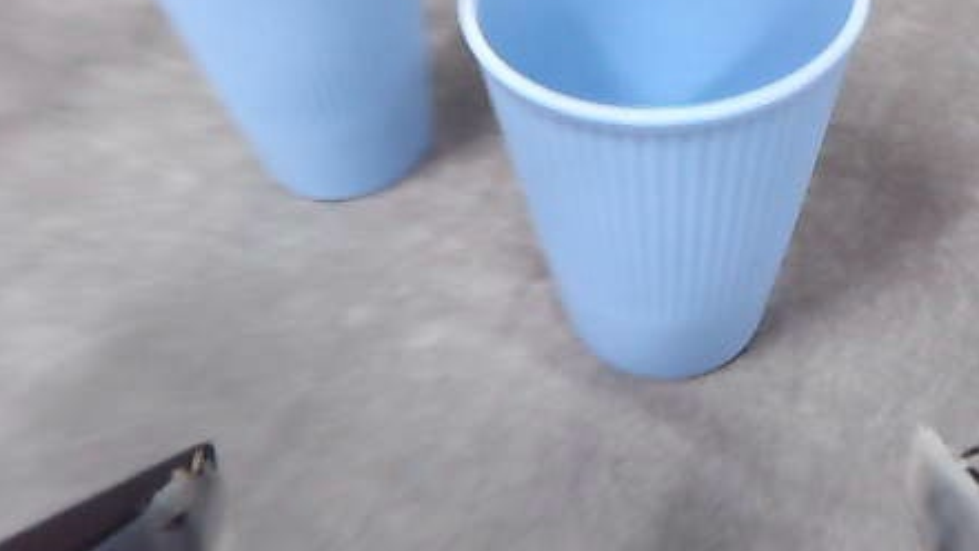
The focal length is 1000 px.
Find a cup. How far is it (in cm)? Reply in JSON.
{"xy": [662, 18], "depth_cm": 24.7}
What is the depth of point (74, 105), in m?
0.356
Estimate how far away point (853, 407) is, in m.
0.258
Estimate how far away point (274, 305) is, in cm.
29.3
